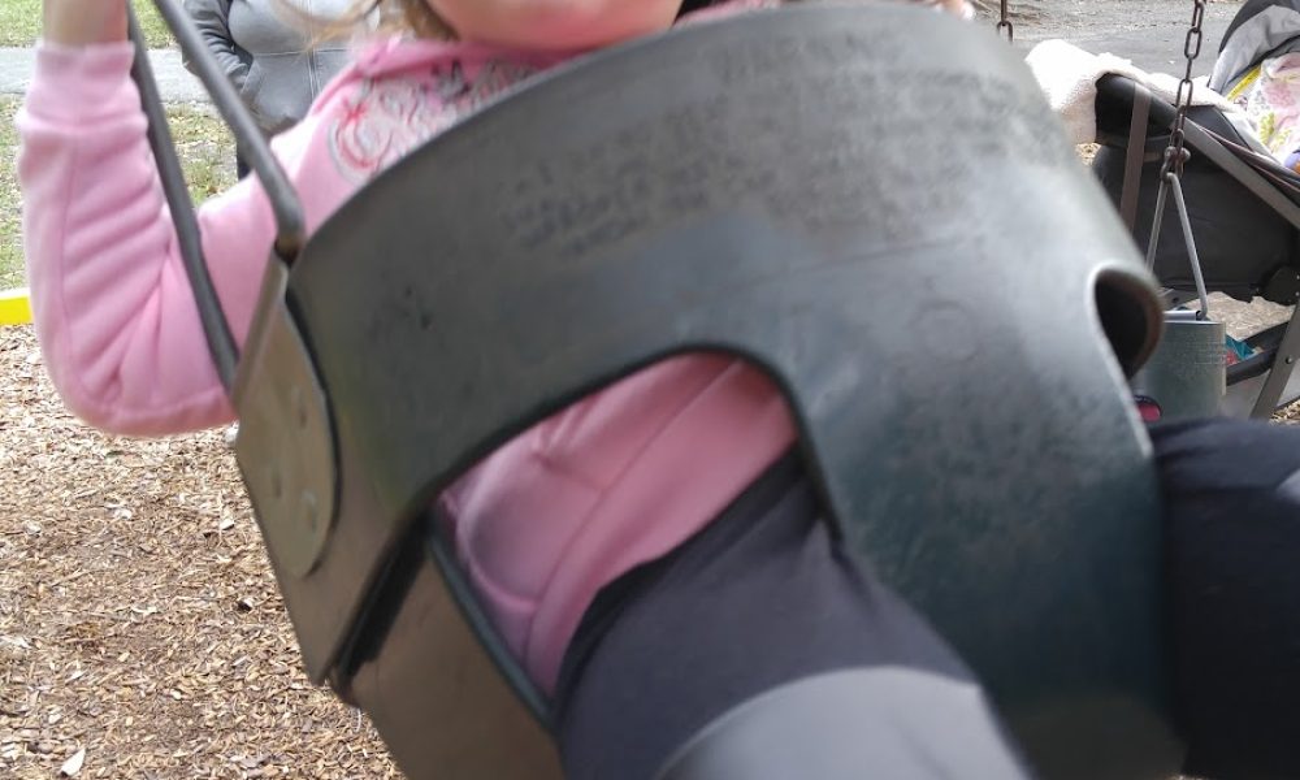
Given point (489, 242) and the pink sleeve at (124, 251), the farther one from the lens is the pink sleeve at (124, 251).
Looking through the camera, point (555, 193) is about 0.67 meters away.
The camera sees point (346, 577) at a depth of 0.71 meters.
The estimated depth of point (1216, 649) from the camera is 0.73 meters.
The direct distance between point (489, 242) and the pink sleeve at (124, 251) works out to 0.19 meters.
